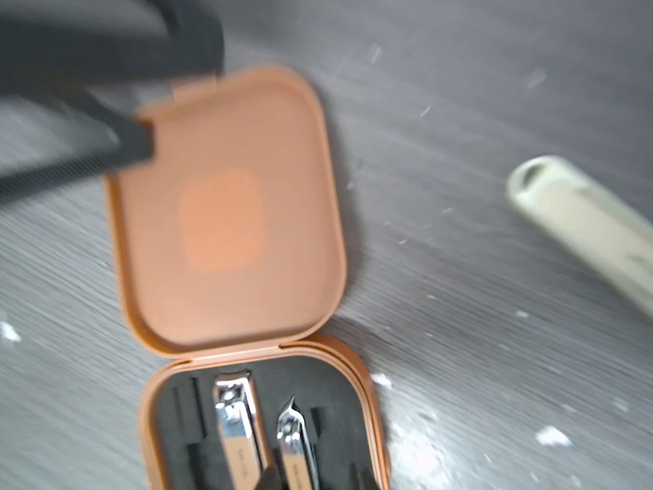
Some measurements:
Which way should a wrist camera swing, left or right, to re-center its view from the cream-handled loose clipper located at (628, 257) to the smaller clipper located at (299, 464)?

left

Would a gripper moving from the smaller clipper located at (299, 464) to the cream-handled loose clipper located at (628, 257) need to go leftward in the frame?

no

